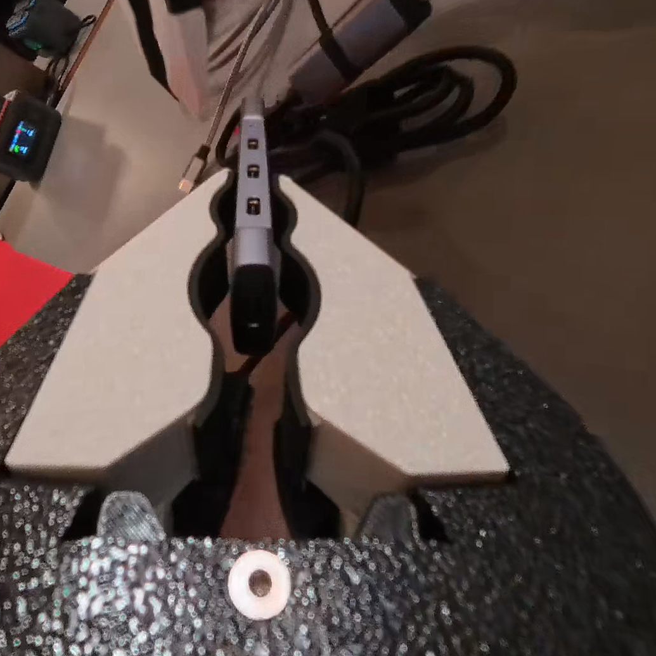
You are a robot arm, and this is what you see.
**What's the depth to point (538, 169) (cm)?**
Estimated at 16.8 cm.

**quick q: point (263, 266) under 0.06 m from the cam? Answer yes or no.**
no

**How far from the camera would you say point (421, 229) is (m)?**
I'd estimate 0.189 m.

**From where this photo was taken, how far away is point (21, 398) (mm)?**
I'd estimate 69 mm.

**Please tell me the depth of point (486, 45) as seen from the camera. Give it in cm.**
Maybe 18.7 cm.

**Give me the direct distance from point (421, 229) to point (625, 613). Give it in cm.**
Best guess: 14.2 cm.

